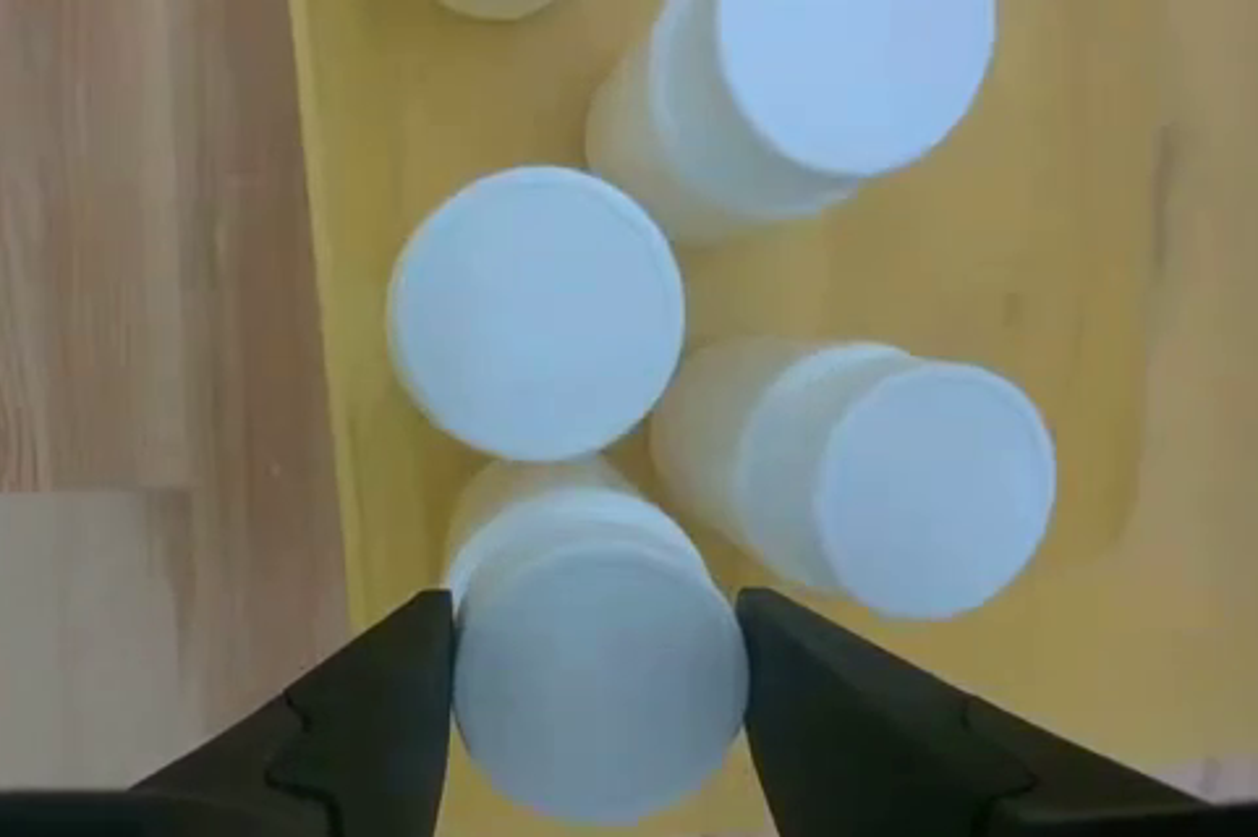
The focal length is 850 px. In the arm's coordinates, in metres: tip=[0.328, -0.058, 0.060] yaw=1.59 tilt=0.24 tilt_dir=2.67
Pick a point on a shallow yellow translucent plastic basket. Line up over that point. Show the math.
Shallow yellow translucent plastic basket: at (979, 262)
Going straight down, the gripper lands at: (599, 619)
Gap right in the picture ≈ 0.102 m
Gap up in the picture ≈ 0.054 m
Picture right, in the arm's axes = (cos(yaw), sin(yaw)) = (cos(1.59), sin(1.59)) = (-0.019, 1.000)
Picture up, in the arm's axes = (-sin(yaw), cos(yaw)) = (-1.000, -0.019)
Move = gap right × picture right + gap up × picture up = 0.102 × (-0.019, 1.000) + 0.054 × (-1.000, -0.019) = (-0.056, 0.101) m
Target = tip + move = (0.328, -0.058) + (-0.056, 0.101) = (0.272, 0.043) m
Length of the move = √((-0.056)² + 0.101²) = 0.115 m
Already lined up (within 0.02 m)? 0.115 ≥ 0.02, so no
